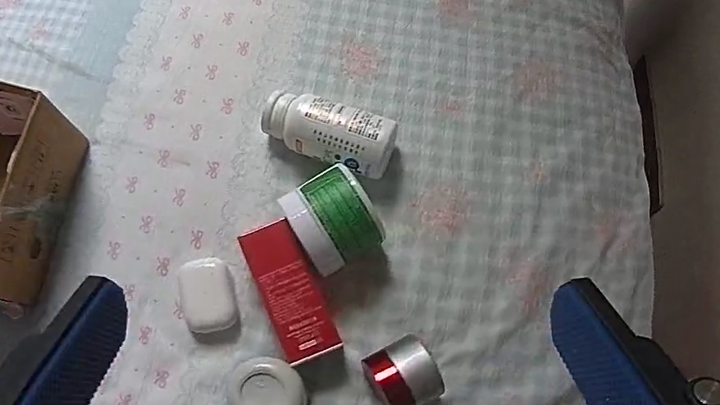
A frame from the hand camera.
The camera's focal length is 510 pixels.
Horizontal move in the image needed to bring the box at x=4, y=136 to the small white bottle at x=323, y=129: right.
Moving the box at x=4, y=136 over to the small white puck-shaped case at x=263, y=391 requires a horizontal shift in the frame to the right.
Sliding the small white puck-shaped case at x=263, y=391 over to the box at x=4, y=136 would move it in the image in this vertical direction: up.
Along the image's vertical axis, the small white bottle is displaced from the small white puck-shaped case at x=263, y=391 in this direction: up.
